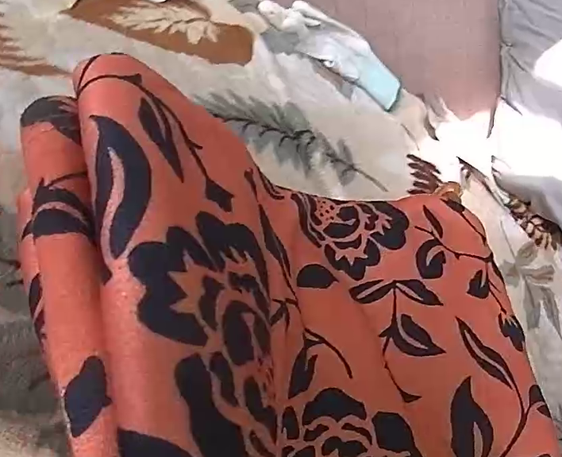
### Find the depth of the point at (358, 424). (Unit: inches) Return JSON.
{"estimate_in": 5.8}

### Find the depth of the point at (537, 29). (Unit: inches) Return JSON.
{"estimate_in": 21.3}

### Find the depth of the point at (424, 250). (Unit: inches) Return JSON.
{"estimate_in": 9.4}

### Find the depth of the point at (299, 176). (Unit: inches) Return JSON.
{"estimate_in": 13.2}

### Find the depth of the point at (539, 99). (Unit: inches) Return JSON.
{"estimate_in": 21.1}

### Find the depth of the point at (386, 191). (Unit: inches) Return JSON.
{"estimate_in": 16.1}

